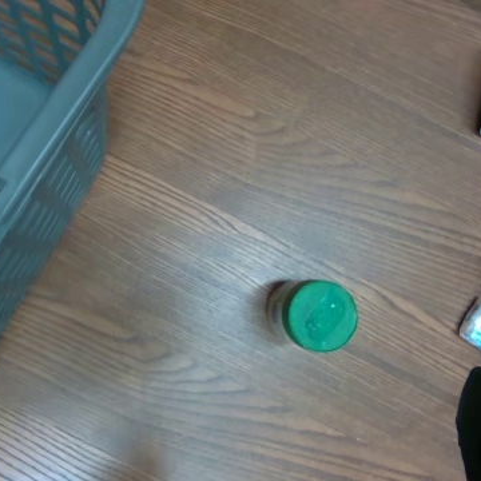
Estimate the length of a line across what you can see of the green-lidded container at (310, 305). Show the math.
Real size ≈ 6.3 cm
Edge pixels: (312, 281), (312, 350)
Apparent size = 350 - 281 = 69 px
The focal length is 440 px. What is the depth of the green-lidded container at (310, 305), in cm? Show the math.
Distance from the camera = focal length × real size / apparent size = 440 × 6.3 / 69 = 40.2 cm
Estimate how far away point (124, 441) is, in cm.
45.0
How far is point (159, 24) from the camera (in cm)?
50.0
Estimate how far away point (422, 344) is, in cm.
48.6
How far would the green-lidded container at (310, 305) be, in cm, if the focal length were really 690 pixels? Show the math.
Distance from the camera = focal length × real size / apparent size = 690 × 6.3 / 69 = 63.0 cm
